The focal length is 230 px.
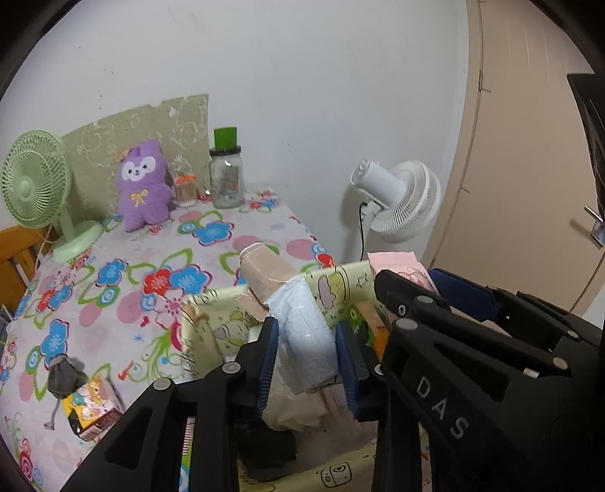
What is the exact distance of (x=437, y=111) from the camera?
0.721 m

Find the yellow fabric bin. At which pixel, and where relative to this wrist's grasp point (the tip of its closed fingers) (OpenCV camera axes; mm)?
[212,313], offset (-76, 6, 48)

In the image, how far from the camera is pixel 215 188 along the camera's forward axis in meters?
0.484

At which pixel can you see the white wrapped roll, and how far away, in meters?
[307, 337], 0.111 meters

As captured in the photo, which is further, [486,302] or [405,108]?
[405,108]

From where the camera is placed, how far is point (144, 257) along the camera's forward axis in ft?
1.170

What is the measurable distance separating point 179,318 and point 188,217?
296 mm

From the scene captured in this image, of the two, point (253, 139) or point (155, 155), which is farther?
point (253, 139)

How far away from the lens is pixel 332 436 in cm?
16.3

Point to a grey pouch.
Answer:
(64, 374)

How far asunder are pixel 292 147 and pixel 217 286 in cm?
50.1

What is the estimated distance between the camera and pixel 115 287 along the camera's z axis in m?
0.292

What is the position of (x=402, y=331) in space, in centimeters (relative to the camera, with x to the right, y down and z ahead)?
(2.9, 2.0, 6.3)

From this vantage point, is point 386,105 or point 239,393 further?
point 386,105

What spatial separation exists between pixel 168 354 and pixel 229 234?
262 mm

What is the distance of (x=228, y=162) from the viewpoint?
1.492ft

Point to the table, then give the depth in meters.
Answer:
[125, 287], 0.296 meters

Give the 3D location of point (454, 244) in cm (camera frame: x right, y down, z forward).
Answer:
(75.8, -10.0, 100.6)

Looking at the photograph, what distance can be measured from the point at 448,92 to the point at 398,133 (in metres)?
0.398

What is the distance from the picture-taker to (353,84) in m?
0.564

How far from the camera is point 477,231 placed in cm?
85.6
